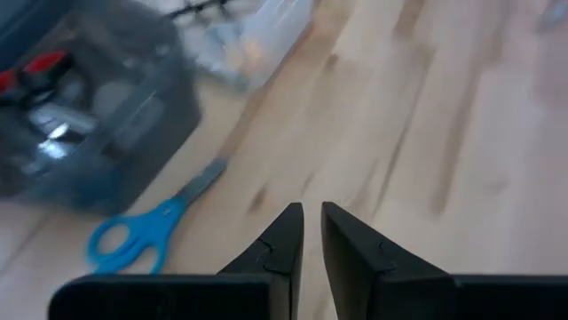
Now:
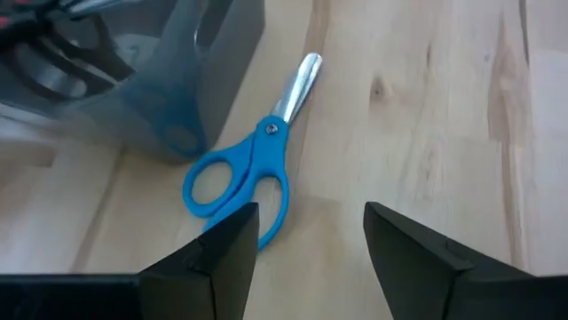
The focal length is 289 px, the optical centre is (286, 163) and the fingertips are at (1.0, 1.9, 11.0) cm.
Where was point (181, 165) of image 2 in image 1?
[96, 220]
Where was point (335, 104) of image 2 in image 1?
[222, 203]
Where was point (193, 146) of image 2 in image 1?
[102, 211]
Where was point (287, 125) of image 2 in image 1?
[178, 212]
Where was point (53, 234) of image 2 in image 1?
out of view
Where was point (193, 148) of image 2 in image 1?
[106, 212]
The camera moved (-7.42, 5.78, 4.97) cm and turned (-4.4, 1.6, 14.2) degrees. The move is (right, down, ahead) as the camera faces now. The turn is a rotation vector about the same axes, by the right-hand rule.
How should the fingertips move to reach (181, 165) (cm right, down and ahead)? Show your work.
Same point in image 1: (96, 220)
Lens distortion: small
Corrected for the turn = (96, 220) rotated by (4.4, -1.6, -14.2) degrees = (105, 244)
Shift in y = 244 - 165 = 79 px
Pixels from centre = 244 - 163 = 81 px
Depth = (focal length * move down - pixels from centre * move ahead) / shift = (289 * 5.78 - 81 * 4.97) / 79 = (1670.42 - 402.57) / 79 = 1267.85 / 79 = 16.0 cm
Right of the camera = (x - centre x) * depth / focal length = (181 - 286) * 16.0 / 289 = -5.8 cm
Down from the camera = (y - centre y) * depth / focal length = (165 - 163) * 16.0 / 289 = 0.1 cm
Offset = (right, down, depth) - fingertips = (-5.8, 0.1, 16.0) - (1.0, 1.9, 11.0) = (-6.8, -1.8, 5.0) cm
Between the fingers? no
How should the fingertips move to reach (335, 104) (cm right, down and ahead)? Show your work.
Same point in image 1: (222, 203)
Lens distortion: small
Corrected for the turn = (222, 203) rotated by (4.4, -1.6, -14.2) degrees = (223, 196)
Shift in x = 223 - 335 = -112 px
Pixels from centre = 223 - 286 = -63 px
Depth = (focal length * move right - pixels from centre * move ahead) / shift = (289 * (-7.42) - (-63) * 4.97) / (-112) = (-2144.38 - (-313.11)) / (-112) = -1831.27 / (-112) = 16.4 cm
Right of the camera = (x - centre x) * depth / focal length = (335 - 286) * 16.4 / 289 = 2.8 cm
Down from the camera = (y - centre y) * depth / focal length = (104 - 163) * 16.4 / 289 = -3.3 cm
Offset = (right, down, depth) - fingertips = (2.8, -3.3, 16.4) - (1.0, 1.9, 11.0) = (1.8, -5.2, 5.4) cm
Between the fingers? no
